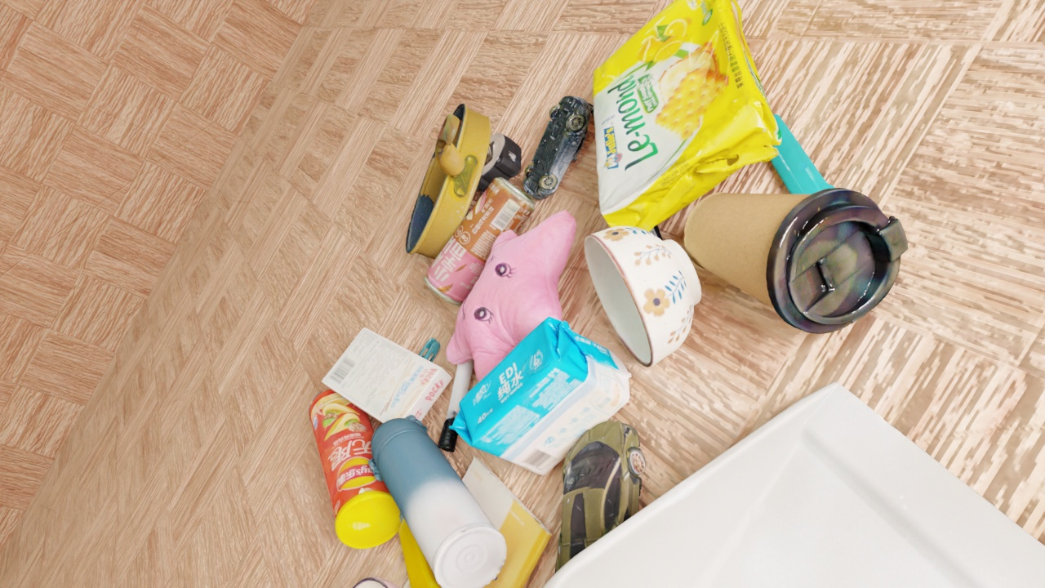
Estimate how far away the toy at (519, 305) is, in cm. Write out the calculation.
Edges: (565, 209), (475, 376)
Actual size across the line of sight ≈ 18.4 cm
Size in the image = √((565 - 475)² + (376 - 209)²) = 190 px
Focal length ≈ 750 px
Distance = focal length · actual size / size in the image = 750 · 18.4 / 190 = 72.6 cm
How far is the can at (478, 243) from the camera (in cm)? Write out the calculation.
Edges: (518, 188), (436, 294)
Actual size across the line of sight ≈ 15.3 cm
Size in the image = √((518 - 436)² + (294 - 188)²) = 134 px
Distance = focal length · actual size / size in the image = 750 · 15.3 / 134 = 85.6 cm
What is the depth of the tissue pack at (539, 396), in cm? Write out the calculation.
Edges: (483, 451), (597, 343)
Actual size across the line of sight ≈ 13.2 cm
Size in the image = √((597 - 483)² + (451 - 343)²) = 157 px
Distance = focal length · actual size / size in the image = 750 · 13.2 / 157 = 63.1 cm
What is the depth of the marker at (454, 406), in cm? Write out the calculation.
Edges: (466, 362), (445, 451)
Actual size across the line of sight ≈ 9.7 cm
Size in the image = √((466 - 445)² + (451 - 362)²) = 91 px
Distance = focal length · actual size / size in the image = 750 · 9.7 / 91 = 79.9 cm
